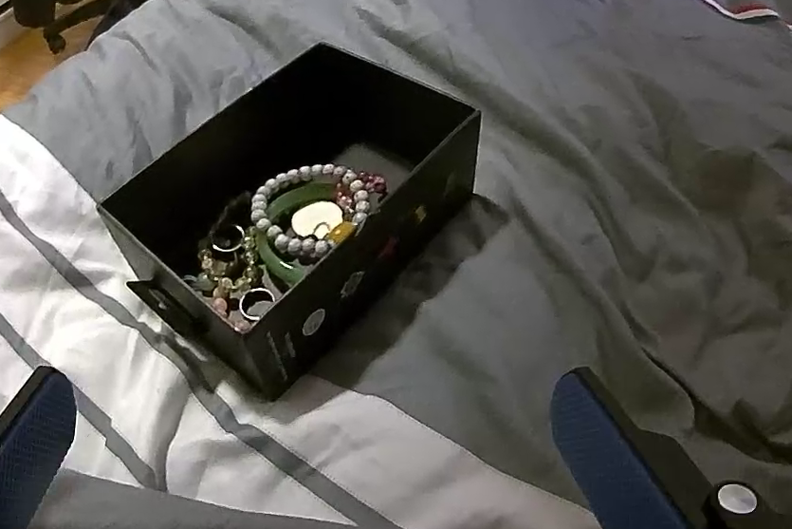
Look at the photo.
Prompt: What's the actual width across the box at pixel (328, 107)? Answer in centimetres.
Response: 13.3 centimeters.

